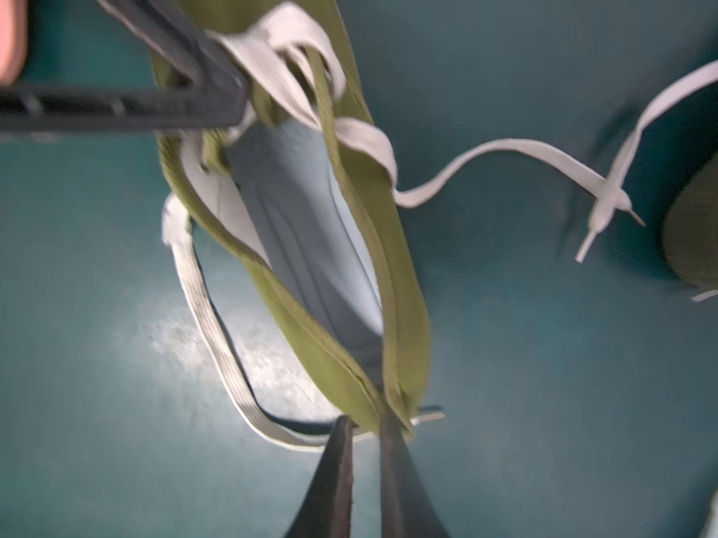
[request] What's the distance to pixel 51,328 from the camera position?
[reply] 19 cm
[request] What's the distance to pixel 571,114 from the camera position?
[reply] 20 cm
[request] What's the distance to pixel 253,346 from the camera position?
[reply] 20 cm
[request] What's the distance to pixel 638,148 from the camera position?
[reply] 21 cm
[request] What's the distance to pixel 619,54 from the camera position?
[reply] 20 cm
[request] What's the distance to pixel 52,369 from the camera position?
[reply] 19 cm
